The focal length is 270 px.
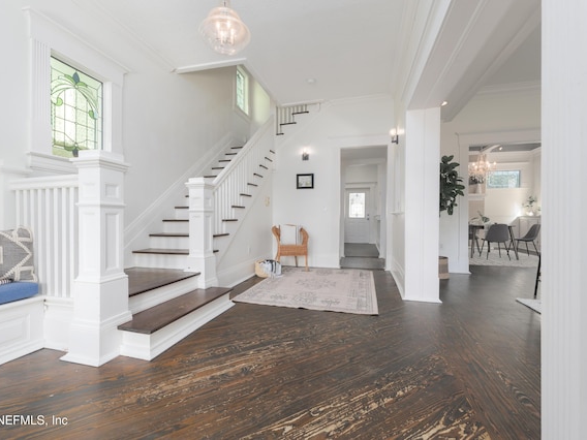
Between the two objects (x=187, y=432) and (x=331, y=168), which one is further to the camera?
(x=331, y=168)

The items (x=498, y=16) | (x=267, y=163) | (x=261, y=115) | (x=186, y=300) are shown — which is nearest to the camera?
(x=498, y=16)

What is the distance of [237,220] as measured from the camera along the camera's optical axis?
389cm

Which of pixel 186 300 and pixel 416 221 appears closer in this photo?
pixel 186 300

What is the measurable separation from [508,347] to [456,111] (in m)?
3.82

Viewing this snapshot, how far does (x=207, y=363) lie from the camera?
1.78m

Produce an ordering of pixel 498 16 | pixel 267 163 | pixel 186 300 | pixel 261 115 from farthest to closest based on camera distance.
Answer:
1. pixel 261 115
2. pixel 267 163
3. pixel 186 300
4. pixel 498 16

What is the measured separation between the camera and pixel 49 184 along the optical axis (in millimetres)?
1990

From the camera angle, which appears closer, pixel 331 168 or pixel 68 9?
pixel 68 9

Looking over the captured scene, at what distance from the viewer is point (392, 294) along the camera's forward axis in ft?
11.4

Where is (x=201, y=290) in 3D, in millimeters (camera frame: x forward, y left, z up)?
(2812, 975, -740)

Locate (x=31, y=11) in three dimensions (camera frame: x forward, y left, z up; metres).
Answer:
(2.26, 2.25, 1.79)

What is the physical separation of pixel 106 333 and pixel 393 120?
5192mm

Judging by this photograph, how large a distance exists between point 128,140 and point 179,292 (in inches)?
81.3

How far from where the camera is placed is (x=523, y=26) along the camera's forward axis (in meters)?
2.45

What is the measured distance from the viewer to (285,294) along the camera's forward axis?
3.35 meters

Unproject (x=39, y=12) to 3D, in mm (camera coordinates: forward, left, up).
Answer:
(2316, 2231, 1818)

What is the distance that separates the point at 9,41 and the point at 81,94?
0.72 meters

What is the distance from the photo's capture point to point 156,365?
1.74m

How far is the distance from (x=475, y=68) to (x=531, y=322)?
8.98ft

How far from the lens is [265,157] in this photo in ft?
17.2

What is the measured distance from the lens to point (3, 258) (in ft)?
6.06

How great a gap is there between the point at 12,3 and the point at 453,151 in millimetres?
6044
